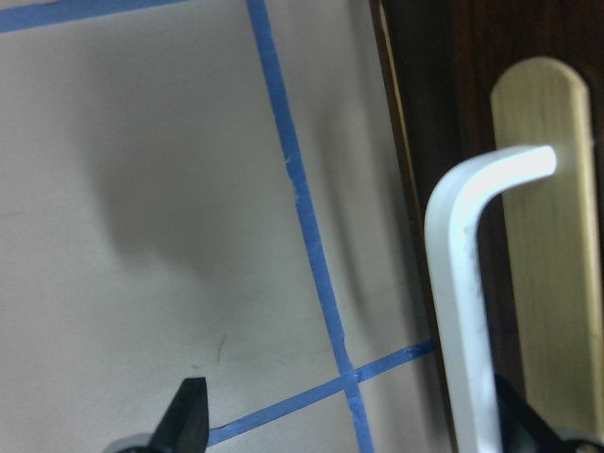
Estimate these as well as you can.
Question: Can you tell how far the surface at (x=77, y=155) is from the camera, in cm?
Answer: 22.0 centimetres

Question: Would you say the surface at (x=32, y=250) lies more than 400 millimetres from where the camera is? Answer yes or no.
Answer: no

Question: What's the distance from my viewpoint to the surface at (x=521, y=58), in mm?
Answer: 154 millimetres

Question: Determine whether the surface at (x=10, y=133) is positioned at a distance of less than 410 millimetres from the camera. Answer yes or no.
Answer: yes

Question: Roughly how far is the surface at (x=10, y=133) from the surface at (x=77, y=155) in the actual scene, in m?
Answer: 0.031 metres

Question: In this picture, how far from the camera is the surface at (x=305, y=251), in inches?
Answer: 10.3 inches

